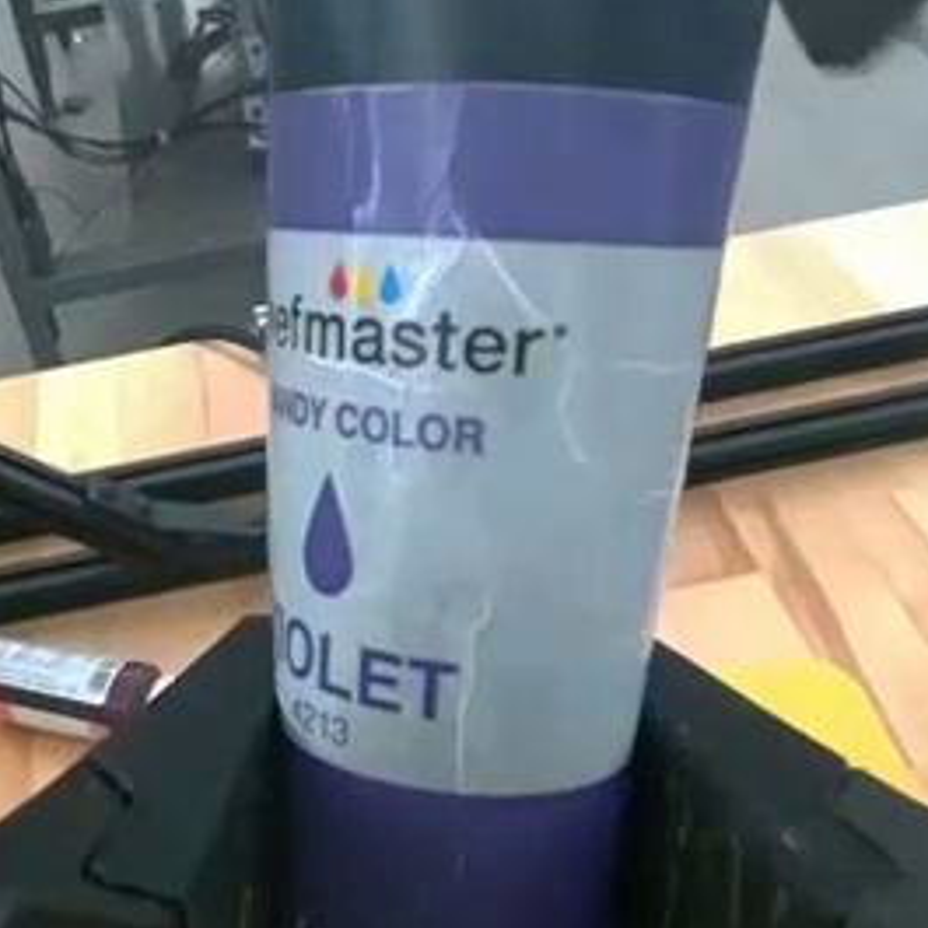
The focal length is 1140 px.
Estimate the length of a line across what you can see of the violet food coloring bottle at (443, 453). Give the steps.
Real size ≈ 3.0 cm
Edges: (266, 451), (689, 456)
Size in pixels = √((689 − 266)² + (456 − 451)²) = 423 px
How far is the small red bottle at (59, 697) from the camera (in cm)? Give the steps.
Real size ≈ 3.6 cm
Edges: (53, 735), (69, 648)
Size in pixels = √((69 − 53)² + (735 − 648)²) = 88 px
Depth = focal length × real size / size in pixels = 1140 × 3.6 / 88 = 46.6 cm
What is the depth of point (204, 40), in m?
2.491
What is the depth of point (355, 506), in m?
0.077
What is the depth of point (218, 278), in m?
2.039
